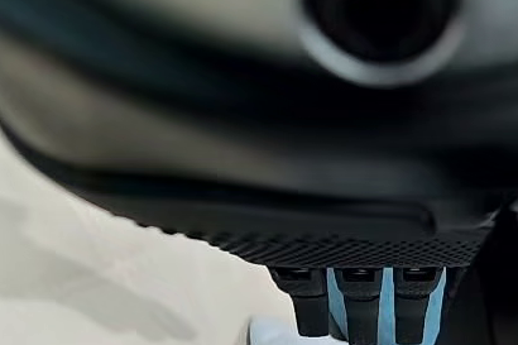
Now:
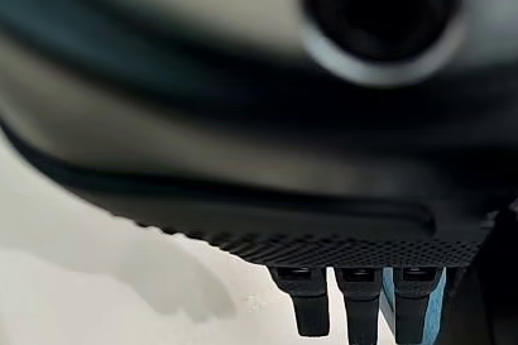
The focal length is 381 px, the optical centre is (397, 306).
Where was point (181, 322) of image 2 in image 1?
[6, 292]
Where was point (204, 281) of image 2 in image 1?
[34, 243]
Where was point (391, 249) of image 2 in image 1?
on the gripper
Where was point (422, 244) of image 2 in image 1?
on the gripper
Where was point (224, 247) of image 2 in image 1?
on the gripper
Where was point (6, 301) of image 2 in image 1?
out of view
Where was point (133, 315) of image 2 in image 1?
out of view
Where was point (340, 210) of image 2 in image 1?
on the gripper
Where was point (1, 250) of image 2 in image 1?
out of view
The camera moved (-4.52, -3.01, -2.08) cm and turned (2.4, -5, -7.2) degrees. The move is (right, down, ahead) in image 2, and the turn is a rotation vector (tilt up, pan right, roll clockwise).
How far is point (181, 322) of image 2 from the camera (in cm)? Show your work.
In image 1: (6, 292)
Lens distortion: small
Corrected for the turn = (6, 292) rotated by (-2.4, 5, 7.2) degrees = (73, 265)
Parallax in x = 73 - 181 = -108 px
Pixels from centre = 73 - 397 = -324 px
Depth = (focal length * move right - pixels from centre * move ahead) / parallax = (381 * (-4.52) - (-324) * (-2.08)) / (-108) = (-1722.12 - 673.92) / (-108) = -2396.04 / (-108) = 22.2 cm
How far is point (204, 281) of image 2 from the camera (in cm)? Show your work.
In image 1: (34, 243)
Lens distortion: small
Corrected for the turn = (34, 243) rotated by (-2.4, 5, 7.2) degrees = (104, 224)
Parallax in x = 104 - 204 = -100 px
Pixels from centre = 104 - 397 = -293 px
Depth = (focal length * move right - pixels from centre * move ahead) / parallax = (381 * (-4.52) - (-293) * (-2.08)) / (-100) = (-1722.12 - 609.44) / (-100) = -2331.56 / (-100) = 23.3 cm
